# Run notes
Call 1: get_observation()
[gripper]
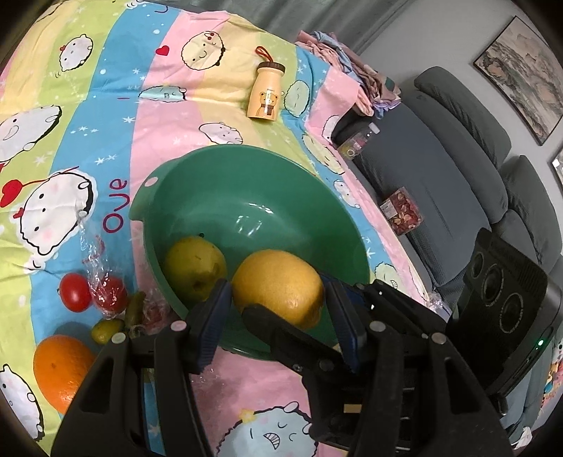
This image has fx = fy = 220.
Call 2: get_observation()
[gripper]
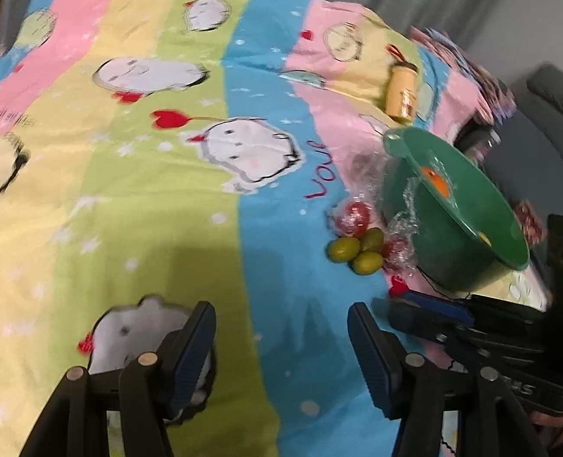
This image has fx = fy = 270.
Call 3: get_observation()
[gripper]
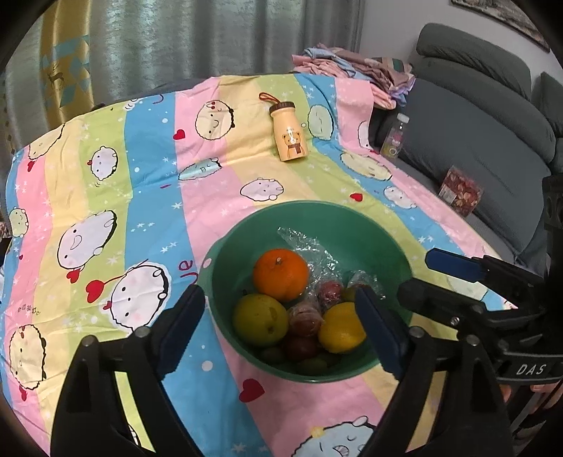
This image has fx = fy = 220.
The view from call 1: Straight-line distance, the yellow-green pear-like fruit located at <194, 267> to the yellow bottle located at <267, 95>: 40.2 cm.
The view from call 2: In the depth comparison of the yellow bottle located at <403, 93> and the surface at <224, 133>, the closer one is the surface at <224, 133>.
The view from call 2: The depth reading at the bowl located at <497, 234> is 26.6 cm.
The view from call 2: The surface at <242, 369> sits 12.6 cm from the camera.
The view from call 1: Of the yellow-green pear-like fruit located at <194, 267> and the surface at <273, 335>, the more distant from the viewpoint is the yellow-green pear-like fruit located at <194, 267>.
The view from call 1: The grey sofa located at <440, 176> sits 60.6 cm from the camera.
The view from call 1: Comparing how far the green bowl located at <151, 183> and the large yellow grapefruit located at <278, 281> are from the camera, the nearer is the large yellow grapefruit.
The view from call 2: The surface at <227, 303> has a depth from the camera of 14.8 cm.
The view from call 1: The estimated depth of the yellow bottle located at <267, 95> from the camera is 39.5 cm.
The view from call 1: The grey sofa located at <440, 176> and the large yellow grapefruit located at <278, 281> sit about 78.7 cm from each other.
